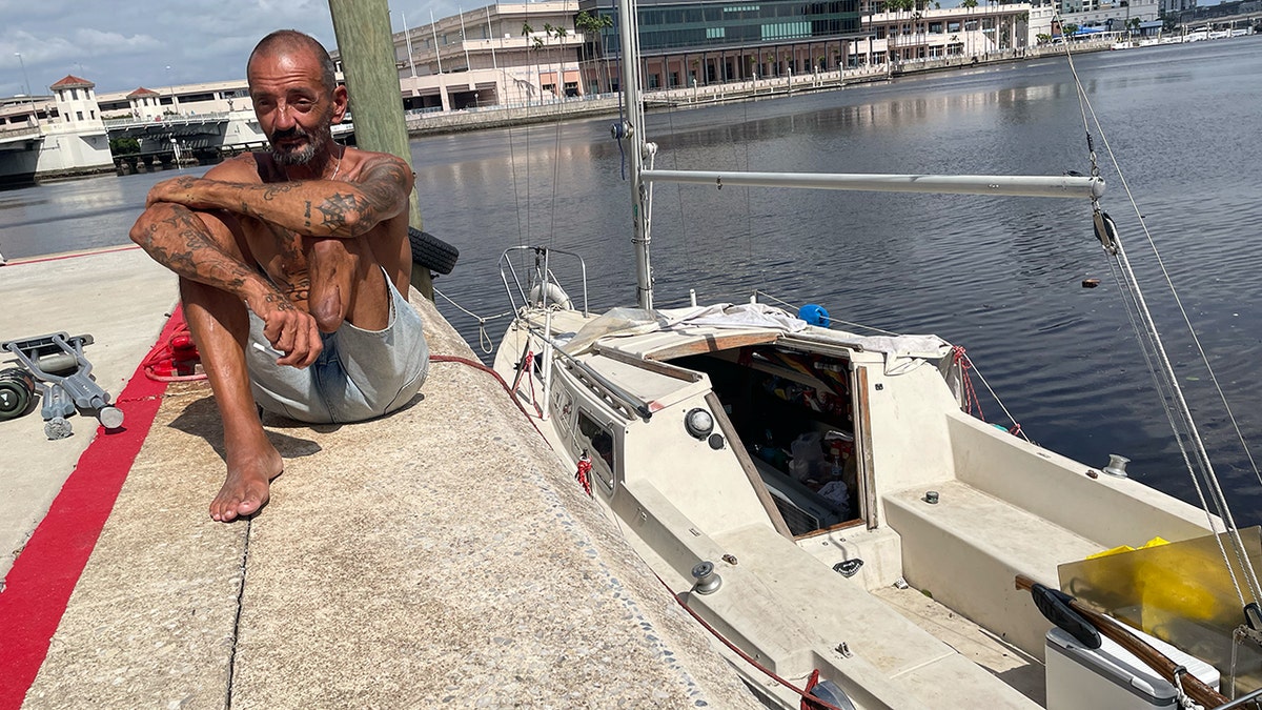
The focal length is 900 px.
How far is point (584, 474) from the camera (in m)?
6.32
